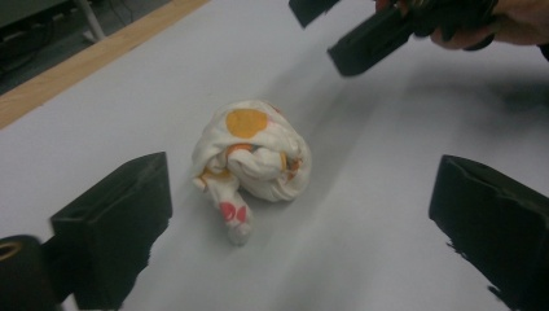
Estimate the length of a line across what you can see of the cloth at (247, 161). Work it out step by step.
True size ≈ 7.1 cm
Opposite edges: (210, 194), (289, 124)
Size in pixels = sqrt((289 - 210)^2 + (194 - 124)^2) = 106 px
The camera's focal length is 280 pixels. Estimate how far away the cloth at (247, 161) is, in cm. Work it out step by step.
Depth = focal length * true size / size in pixels = 280 * 7.1 / 106 = 18.8 cm
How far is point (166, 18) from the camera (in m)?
0.458
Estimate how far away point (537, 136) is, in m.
0.254
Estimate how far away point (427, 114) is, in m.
0.274
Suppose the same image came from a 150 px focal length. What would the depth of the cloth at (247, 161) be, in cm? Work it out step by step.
Depth = focal length * true size / size in pixels = 150 * 7.1 / 106 = 10.0 cm
